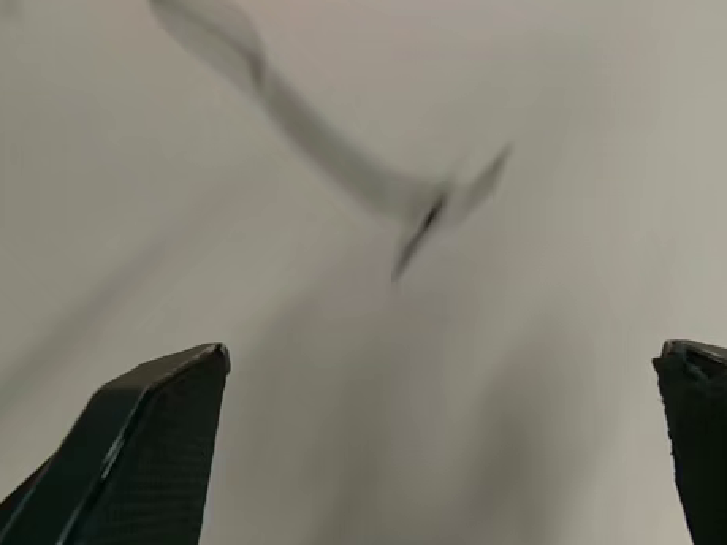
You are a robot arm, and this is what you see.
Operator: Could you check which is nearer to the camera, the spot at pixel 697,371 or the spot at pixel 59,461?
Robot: spot at pixel 59,461
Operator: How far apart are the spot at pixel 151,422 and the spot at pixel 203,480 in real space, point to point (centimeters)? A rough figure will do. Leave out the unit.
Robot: 2
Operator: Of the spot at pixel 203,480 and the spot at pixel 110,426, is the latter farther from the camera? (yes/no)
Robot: no
